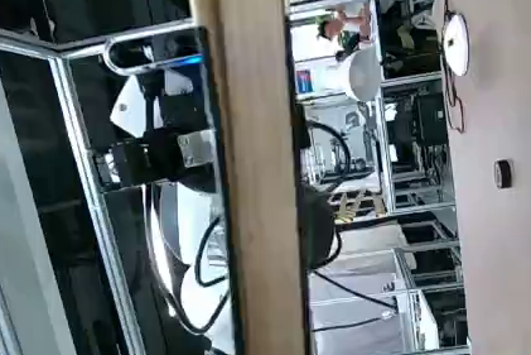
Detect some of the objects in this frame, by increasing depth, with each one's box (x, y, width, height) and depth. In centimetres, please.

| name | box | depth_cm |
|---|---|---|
| white lamp shade | [339, 48, 43, 54] | 109.5 |
| white round device | [443, 14, 27, 62] | 113.4 |

